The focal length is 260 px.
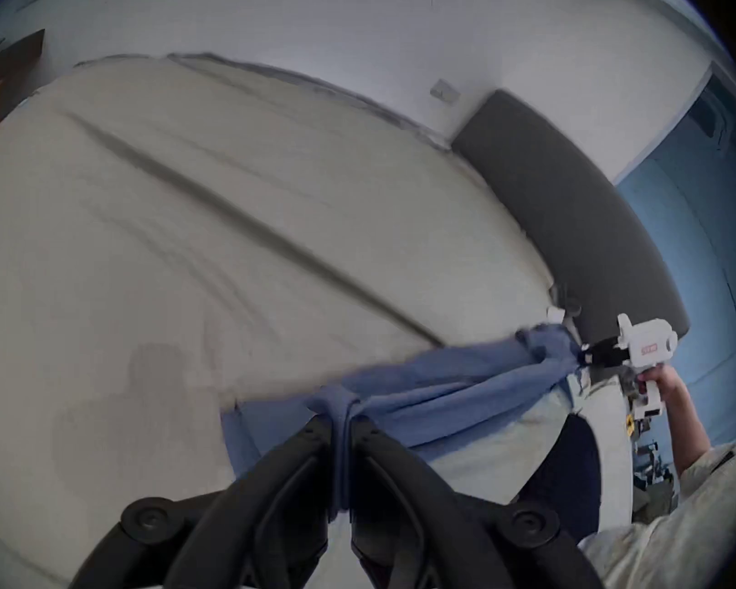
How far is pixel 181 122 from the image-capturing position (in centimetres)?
33.5

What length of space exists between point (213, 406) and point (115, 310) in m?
0.131

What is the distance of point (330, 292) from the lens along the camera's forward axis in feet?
0.999

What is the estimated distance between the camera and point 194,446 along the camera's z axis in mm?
145

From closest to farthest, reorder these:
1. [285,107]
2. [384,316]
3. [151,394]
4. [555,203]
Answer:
1. [151,394]
2. [384,316]
3. [285,107]
4. [555,203]

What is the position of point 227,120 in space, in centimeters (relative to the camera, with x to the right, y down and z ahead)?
(-27.8, -36.7, 40.5)

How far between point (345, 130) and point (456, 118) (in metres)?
1.017

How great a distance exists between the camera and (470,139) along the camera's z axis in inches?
49.82

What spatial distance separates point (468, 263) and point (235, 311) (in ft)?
1.601

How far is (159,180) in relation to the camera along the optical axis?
251 millimetres

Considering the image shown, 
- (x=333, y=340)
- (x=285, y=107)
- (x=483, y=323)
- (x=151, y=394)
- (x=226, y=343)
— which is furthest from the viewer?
(x=285, y=107)

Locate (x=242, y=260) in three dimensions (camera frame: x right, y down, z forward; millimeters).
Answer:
(-138, -40, 264)

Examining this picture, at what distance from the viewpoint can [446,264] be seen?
19.53 inches

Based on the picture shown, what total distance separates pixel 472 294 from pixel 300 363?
378 mm

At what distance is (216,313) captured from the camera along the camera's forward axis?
0.217 m

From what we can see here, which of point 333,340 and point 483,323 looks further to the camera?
point 483,323

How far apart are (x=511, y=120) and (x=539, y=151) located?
10.22 inches

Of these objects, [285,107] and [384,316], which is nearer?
[384,316]

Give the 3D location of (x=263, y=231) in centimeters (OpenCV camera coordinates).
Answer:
(-13.0, -8.1, 30.1)

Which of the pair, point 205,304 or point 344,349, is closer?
point 205,304

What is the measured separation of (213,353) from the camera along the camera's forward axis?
195 millimetres

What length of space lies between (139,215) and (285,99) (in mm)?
629

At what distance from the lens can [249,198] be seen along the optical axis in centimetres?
32.0
